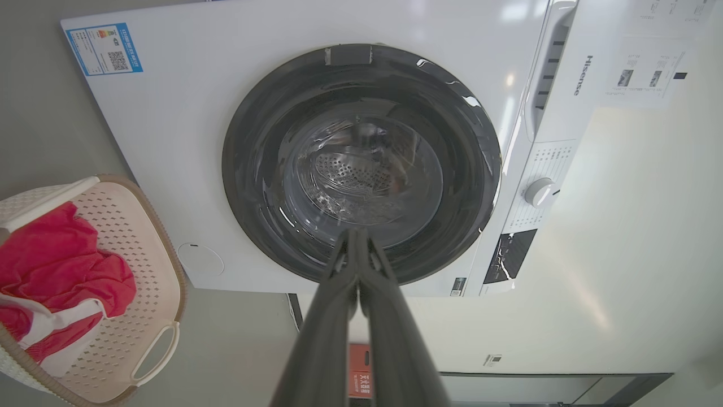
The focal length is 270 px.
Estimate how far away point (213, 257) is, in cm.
63.9
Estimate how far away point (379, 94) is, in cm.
39.8
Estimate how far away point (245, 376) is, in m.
1.011
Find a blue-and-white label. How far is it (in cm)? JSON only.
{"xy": [101, 43], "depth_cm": 39.7}
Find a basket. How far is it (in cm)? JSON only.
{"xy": [99, 382], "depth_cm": 37.7}
